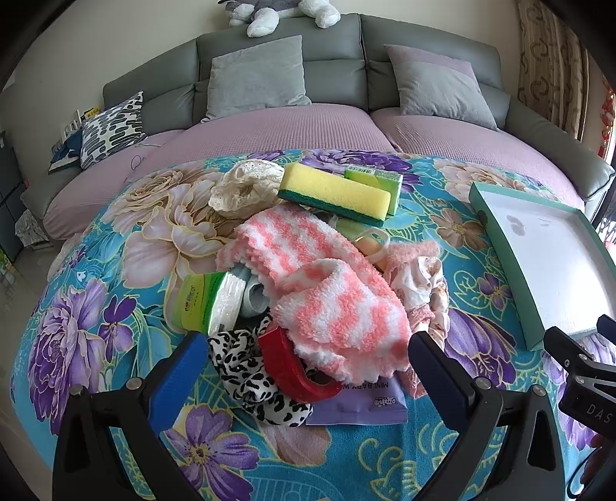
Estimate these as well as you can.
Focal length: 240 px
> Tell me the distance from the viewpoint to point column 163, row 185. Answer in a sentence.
The range from the camera to point column 163, row 185 is 35.5 centimeters.
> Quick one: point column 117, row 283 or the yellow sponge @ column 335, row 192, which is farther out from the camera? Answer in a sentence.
Of the yellow sponge @ column 335, row 192 and point column 117, row 283, the camera is farther from point column 117, row 283.
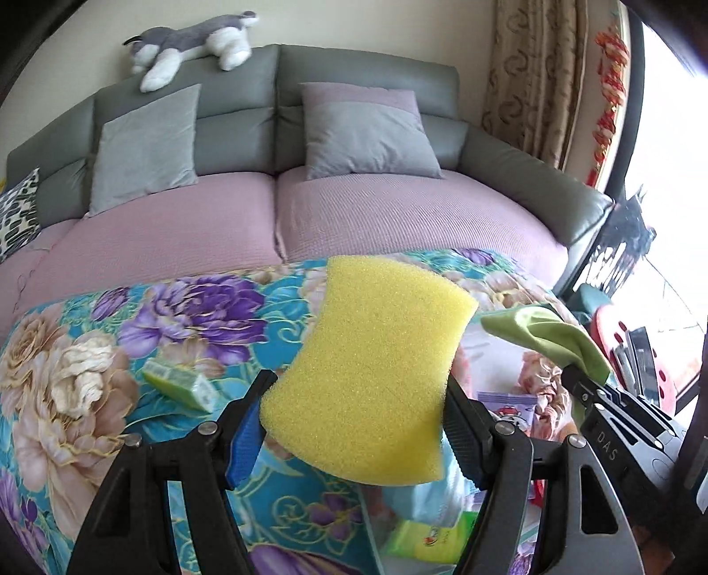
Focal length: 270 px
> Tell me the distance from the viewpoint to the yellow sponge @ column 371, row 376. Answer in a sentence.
The range from the camera to the yellow sponge @ column 371, row 376 is 10.0 centimeters.
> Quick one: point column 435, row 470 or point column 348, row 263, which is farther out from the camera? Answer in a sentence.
Of point column 348, row 263 and point column 435, row 470, the camera is farther from point column 348, row 263.
